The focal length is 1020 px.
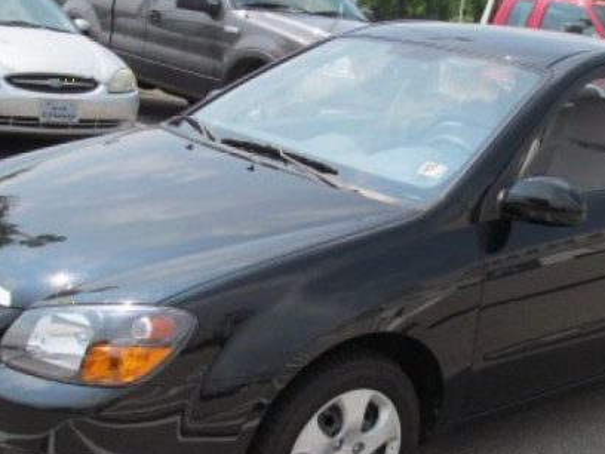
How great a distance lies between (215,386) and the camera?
9.32ft

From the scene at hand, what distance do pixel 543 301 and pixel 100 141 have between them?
1.91 m

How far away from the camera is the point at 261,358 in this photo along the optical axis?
9.46 ft

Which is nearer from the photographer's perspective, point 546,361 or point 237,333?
point 237,333

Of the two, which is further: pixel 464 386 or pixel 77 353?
pixel 464 386

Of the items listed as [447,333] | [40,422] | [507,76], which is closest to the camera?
[40,422]

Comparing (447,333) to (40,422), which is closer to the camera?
(40,422)

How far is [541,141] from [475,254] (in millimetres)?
632

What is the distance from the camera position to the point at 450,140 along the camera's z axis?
3749mm

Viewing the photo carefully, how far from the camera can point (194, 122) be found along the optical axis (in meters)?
4.45

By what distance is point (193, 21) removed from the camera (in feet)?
34.0

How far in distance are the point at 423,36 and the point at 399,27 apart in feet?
0.79

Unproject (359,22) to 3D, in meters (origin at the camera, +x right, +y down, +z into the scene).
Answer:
(0.56, -2.00, 10.00)

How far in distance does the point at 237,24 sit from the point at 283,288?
23.6 feet

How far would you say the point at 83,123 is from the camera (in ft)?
26.9

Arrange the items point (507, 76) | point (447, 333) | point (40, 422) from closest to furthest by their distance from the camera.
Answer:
point (40, 422) < point (447, 333) < point (507, 76)

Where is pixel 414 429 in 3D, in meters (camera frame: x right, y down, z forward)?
(0.37, 0.67, 3.36)

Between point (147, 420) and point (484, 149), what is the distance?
1565mm

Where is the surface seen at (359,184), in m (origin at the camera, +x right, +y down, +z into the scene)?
(0.20, -0.15, 3.63)

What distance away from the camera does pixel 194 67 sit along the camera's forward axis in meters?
10.3

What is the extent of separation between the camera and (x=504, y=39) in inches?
170

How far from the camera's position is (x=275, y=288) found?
296 centimetres

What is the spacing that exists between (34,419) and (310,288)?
0.84m
